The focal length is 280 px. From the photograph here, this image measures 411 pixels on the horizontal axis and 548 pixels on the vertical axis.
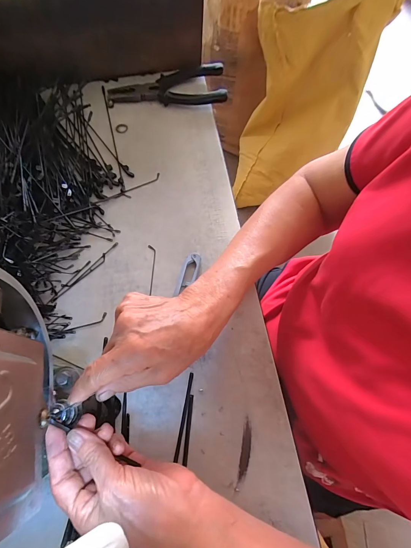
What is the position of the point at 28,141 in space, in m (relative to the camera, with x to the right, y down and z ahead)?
(-0.230, -0.168, 0.357)

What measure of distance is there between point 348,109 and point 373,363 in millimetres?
966

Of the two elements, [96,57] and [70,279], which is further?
[96,57]

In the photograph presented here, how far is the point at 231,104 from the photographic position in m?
1.186

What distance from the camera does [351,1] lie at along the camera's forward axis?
2.474 feet

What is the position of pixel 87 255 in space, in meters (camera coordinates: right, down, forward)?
(-0.154, -0.022, 0.352)

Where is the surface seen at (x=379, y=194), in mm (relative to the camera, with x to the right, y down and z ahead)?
(137, -62, 250)

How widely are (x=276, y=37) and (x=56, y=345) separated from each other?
0.942m

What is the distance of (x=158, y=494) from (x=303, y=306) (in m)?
0.220

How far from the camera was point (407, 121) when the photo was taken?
0.799ft

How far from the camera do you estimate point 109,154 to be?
0.409m

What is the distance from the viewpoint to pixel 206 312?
0.246m

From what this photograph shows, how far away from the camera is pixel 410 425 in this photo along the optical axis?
0.657 feet

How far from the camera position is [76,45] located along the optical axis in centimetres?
42.8

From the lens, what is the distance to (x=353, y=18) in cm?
78.8

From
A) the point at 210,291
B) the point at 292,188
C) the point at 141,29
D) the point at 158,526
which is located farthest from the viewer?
the point at 141,29

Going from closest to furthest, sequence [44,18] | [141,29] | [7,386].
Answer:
1. [7,386]
2. [44,18]
3. [141,29]

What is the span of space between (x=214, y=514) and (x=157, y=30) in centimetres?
59.6

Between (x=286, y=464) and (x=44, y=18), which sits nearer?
(x=286, y=464)

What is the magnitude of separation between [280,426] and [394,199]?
9.11 inches

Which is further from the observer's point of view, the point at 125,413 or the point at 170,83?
the point at 170,83

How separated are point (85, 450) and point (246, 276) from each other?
200mm

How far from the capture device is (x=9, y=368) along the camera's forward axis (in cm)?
12.3
